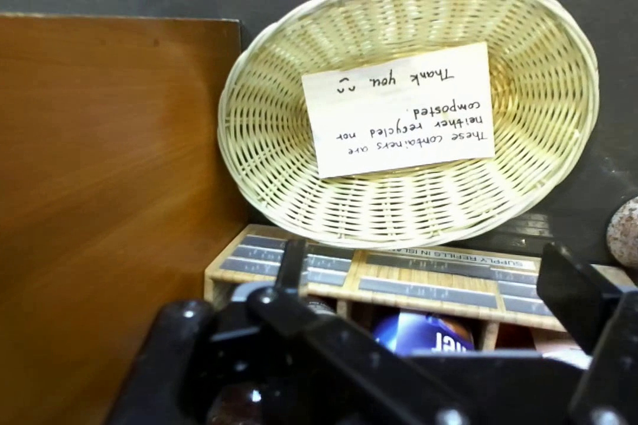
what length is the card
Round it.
~13 centimeters
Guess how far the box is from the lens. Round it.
~30 centimeters
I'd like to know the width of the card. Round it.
~7 centimeters
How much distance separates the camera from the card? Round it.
~31 centimeters
